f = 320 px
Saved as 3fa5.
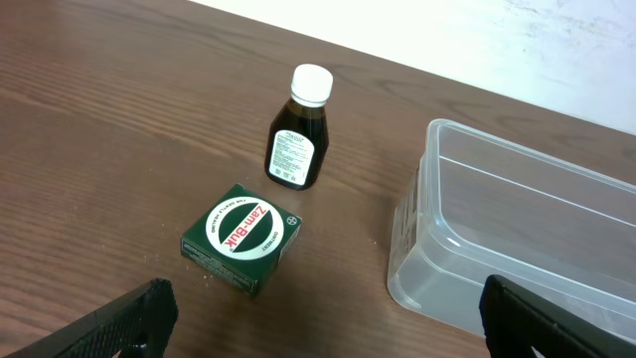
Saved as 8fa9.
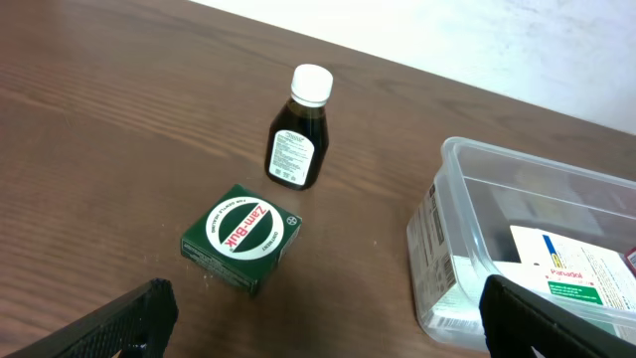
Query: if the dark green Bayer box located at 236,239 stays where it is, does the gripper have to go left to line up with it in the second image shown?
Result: yes
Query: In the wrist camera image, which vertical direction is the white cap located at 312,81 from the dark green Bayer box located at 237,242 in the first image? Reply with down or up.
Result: up
